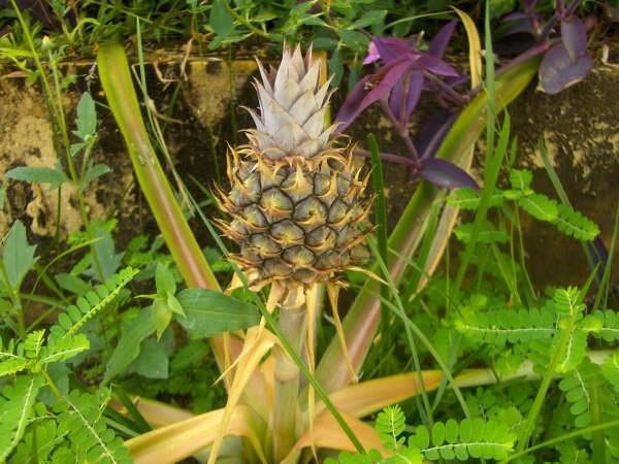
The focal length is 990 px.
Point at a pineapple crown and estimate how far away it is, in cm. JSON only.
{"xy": [291, 108], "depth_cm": 69.4}
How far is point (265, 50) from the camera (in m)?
1.02
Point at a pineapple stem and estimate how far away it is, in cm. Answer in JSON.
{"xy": [288, 383], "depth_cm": 79.6}
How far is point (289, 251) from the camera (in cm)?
71.1
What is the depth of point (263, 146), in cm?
70.6
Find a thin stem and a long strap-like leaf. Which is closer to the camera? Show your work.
Thin stem: at (545, 387), depth ≈ 68.2 cm
Long strap-like leaf: at (412, 229), depth ≈ 91.1 cm
Compare the depths: 68.2 < 91.1
Closer to the camera: thin stem
